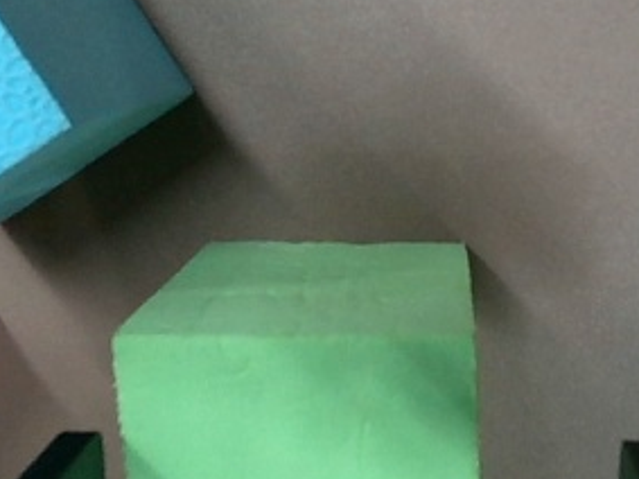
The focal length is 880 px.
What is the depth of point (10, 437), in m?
0.216
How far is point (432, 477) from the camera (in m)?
0.144
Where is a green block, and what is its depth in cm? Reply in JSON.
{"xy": [299, 376], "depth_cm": 14.3}
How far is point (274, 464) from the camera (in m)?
0.145
